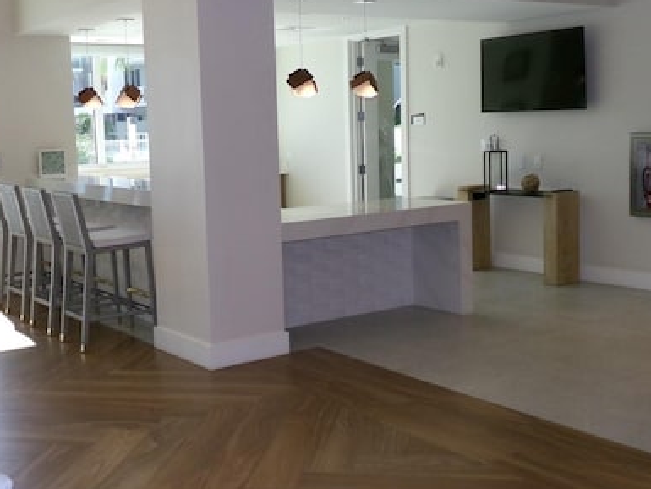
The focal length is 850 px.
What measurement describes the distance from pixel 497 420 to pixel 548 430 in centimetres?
25

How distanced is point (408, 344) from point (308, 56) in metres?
5.78

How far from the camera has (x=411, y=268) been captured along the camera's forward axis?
660 centimetres

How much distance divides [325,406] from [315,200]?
6447 millimetres

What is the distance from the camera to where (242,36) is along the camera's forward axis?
4955 millimetres

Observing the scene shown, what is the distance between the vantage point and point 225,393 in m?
4.58

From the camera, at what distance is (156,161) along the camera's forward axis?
538 centimetres

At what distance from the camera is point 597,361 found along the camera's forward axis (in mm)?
5080

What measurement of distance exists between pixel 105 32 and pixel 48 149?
1386mm

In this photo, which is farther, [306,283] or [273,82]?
[306,283]

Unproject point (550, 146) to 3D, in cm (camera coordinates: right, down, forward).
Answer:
(203, -89, 773)

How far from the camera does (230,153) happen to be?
4.98 metres

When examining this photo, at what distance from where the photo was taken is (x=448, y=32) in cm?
843

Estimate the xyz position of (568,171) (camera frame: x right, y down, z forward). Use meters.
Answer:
(2.16, -0.65, 7.61)

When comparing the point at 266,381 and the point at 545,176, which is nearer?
the point at 266,381

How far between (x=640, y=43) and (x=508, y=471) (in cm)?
460

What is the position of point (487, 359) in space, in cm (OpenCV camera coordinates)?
(96, 68, 514)

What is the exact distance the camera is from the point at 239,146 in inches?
197

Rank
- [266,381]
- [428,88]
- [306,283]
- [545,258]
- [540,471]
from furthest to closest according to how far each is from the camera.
1. [428,88]
2. [545,258]
3. [306,283]
4. [266,381]
5. [540,471]

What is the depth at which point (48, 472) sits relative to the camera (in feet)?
11.9

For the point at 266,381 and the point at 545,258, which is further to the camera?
the point at 545,258

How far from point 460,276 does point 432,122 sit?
2909 millimetres

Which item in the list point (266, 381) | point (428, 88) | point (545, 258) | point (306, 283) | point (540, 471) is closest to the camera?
point (540, 471)
